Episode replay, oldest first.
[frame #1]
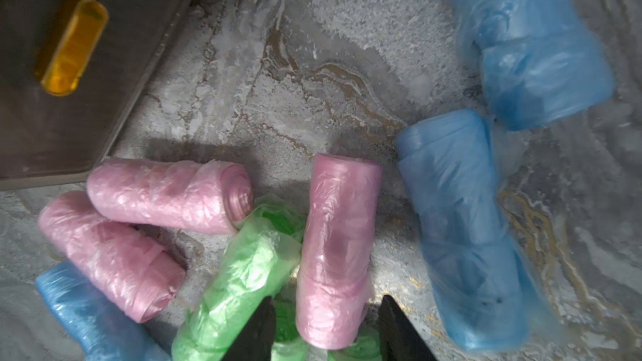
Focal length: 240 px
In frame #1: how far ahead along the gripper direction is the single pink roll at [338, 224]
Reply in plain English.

0.038 m from the fingertips.

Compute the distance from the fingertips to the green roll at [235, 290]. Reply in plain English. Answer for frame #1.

approx 0.068 m

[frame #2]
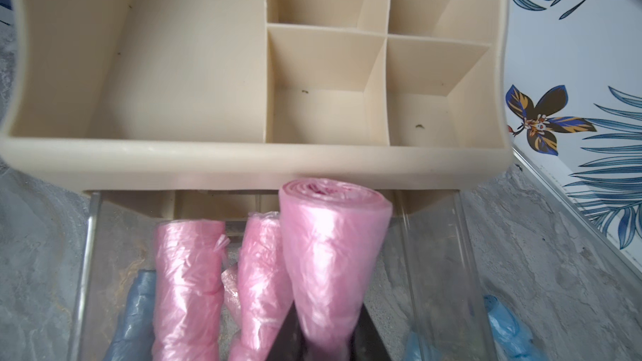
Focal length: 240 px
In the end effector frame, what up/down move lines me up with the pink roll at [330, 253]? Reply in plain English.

Offset is 0.036 m up.

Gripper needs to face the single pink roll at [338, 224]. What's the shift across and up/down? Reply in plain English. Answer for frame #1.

Move 0.004 m to the right and 0.011 m up to align with the single pink roll at [338, 224].

